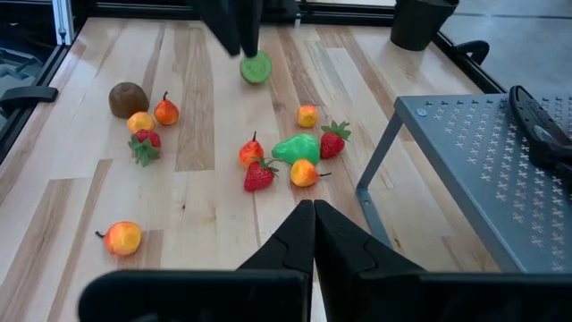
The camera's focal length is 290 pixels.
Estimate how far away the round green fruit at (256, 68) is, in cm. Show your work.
Physical size ~ 5.1 cm
Edge pixels: (243, 75), (271, 62)
Apparent size = sqrt((271 - 243)**2 + (75 - 62)**2) = 31 px
Depth = focal length * physical size / apparent size = 290 * 5.1 / 31 = 47.7 cm
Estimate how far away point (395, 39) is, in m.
0.623
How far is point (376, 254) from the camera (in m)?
0.064
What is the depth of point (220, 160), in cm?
36.0
